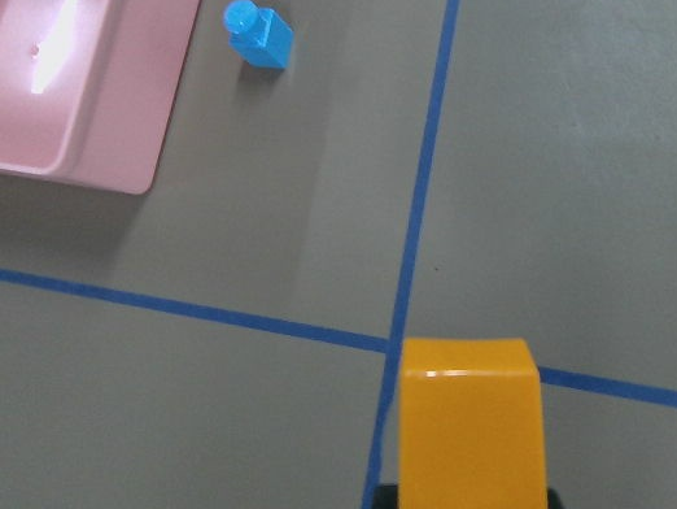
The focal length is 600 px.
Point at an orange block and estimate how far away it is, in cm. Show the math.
Location: (471, 395)
Endpoints: (400, 423), (541, 423)
Apparent size = 541 - 400 = 141 px
Actual size: about 3.3 cm
Distance = focal length * actual size / apparent size = 600 * 3.3 / 141 = 14.0 cm
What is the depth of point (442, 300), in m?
0.411
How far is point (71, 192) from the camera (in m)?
0.496
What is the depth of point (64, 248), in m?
0.486
